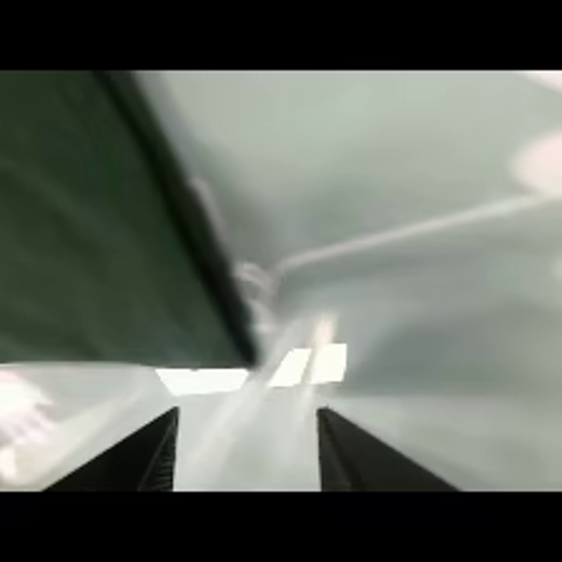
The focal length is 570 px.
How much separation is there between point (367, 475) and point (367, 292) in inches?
1.90

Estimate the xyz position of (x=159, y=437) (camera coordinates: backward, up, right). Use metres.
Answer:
(-0.164, -0.036, -0.024)

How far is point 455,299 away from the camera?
146 mm

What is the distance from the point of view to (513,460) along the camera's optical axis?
6.51 inches

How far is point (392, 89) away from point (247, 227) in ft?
0.184

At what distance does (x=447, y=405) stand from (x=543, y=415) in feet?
0.079

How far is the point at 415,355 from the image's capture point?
161 millimetres

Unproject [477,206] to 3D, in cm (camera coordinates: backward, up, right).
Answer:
(-13.0, 2.4, 5.3)

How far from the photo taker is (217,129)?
0.148 m

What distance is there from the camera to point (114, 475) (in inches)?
5.41

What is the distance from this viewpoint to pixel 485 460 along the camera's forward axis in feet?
0.558

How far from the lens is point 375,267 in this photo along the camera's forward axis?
151 mm

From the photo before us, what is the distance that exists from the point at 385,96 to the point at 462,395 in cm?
8.4

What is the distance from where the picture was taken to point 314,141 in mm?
138

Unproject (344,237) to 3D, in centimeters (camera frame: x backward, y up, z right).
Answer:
(-15.0, 2.0, 2.6)

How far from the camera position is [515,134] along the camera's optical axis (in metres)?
0.119

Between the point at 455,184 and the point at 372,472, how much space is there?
72 millimetres

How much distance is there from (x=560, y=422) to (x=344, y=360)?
59 millimetres
